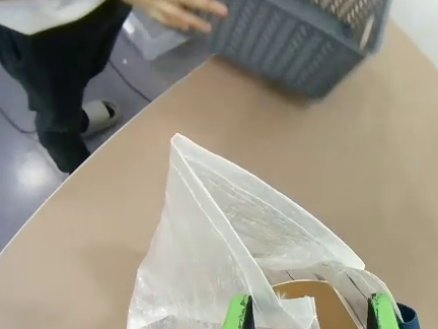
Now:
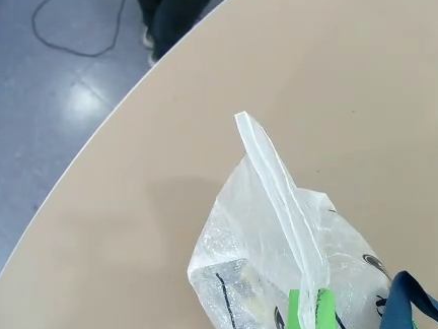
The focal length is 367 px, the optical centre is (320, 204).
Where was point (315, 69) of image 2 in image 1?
[265, 141]
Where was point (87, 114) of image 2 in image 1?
[40, 185]
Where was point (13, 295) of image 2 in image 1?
out of view
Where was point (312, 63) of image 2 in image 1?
[262, 136]
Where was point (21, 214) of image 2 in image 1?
out of view
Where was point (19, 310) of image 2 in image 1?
out of view
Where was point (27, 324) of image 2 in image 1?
out of view
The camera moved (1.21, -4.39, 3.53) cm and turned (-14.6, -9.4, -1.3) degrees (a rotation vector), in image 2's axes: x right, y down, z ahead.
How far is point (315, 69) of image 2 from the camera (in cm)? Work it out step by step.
Match in image 1: (265, 141)
Lens distortion: too large to triangulate
Estimated depth ≈ 41.1 cm
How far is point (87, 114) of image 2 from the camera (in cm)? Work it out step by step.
Match in image 1: (40, 185)
Lens distortion: too large to triangulate
Estimated depth ≈ 105.2 cm
